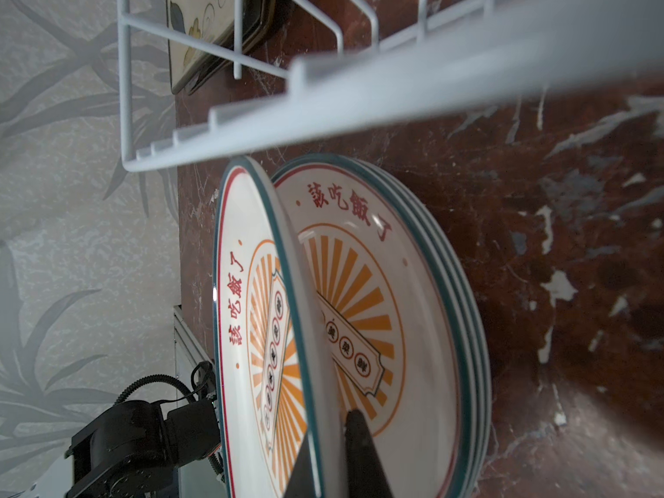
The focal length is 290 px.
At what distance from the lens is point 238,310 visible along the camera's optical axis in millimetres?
211

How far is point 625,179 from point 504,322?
0.201 ft

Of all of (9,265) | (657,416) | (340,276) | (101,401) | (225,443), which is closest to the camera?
(657,416)

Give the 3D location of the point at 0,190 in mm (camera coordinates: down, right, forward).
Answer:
(-86, -518, 461)

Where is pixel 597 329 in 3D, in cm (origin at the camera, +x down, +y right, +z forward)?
(2.6, 9.1, 10.0)

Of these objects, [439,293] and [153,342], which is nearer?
[439,293]

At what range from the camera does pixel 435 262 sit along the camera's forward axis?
0.359 ft

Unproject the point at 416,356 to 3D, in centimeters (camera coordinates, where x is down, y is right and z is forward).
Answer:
(4.5, 3.8, 13.1)

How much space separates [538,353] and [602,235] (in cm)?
4.7

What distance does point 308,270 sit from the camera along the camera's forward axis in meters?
0.074

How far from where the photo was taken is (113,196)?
549mm

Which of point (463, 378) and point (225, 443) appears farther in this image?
point (225, 443)

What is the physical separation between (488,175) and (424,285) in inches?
2.07

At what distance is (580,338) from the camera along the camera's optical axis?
104 mm

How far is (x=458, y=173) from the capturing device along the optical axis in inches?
5.31

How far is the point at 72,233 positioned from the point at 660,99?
706 mm

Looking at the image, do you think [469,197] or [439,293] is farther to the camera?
[469,197]

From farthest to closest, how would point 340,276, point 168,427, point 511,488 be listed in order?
point 168,427 > point 340,276 > point 511,488

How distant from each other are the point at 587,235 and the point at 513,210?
0.025 m

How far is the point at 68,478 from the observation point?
0.946 feet

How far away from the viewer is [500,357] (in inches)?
4.91

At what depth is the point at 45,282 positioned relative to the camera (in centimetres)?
51.1

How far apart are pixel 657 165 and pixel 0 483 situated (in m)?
0.909
